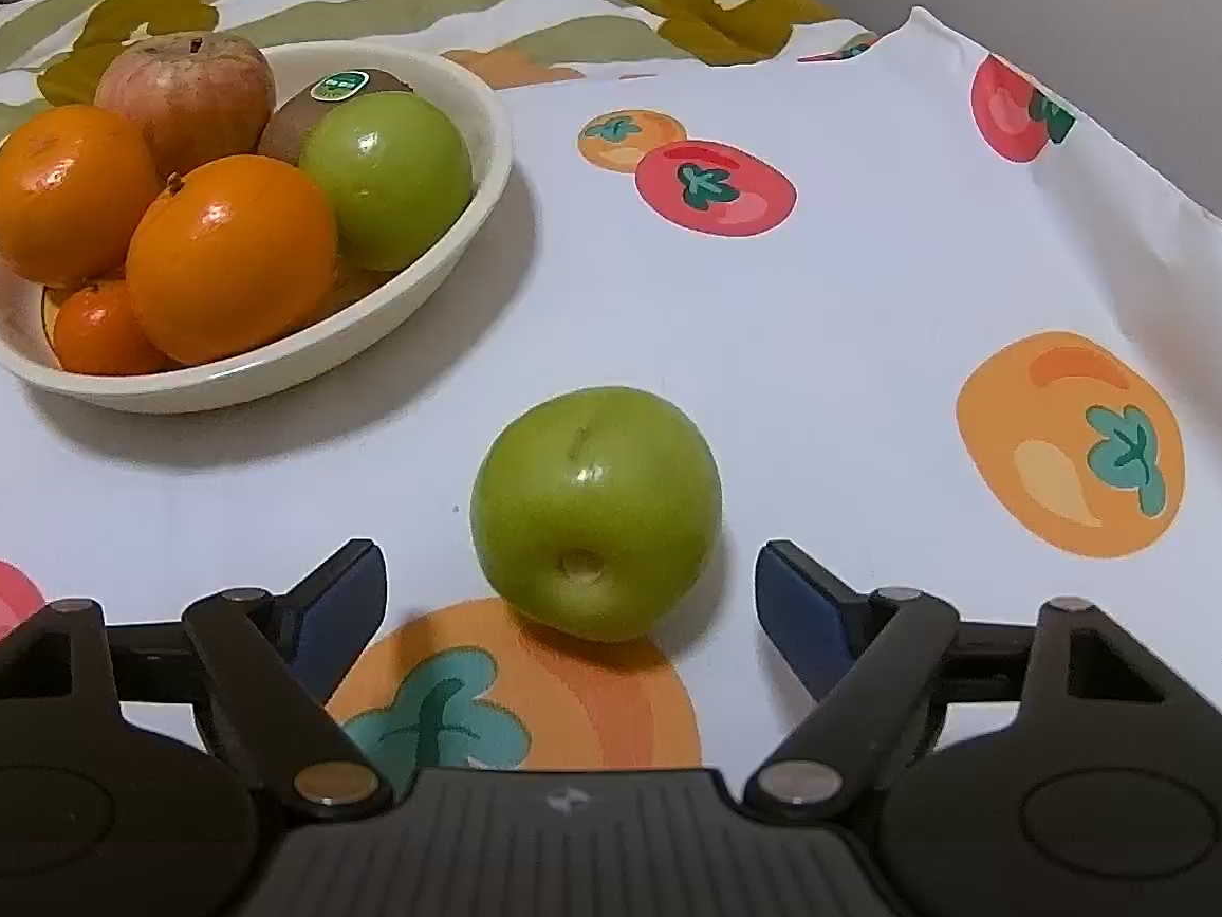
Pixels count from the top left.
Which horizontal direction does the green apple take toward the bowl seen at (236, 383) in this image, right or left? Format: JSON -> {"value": "left"}
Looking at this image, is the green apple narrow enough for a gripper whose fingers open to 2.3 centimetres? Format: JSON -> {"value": false}
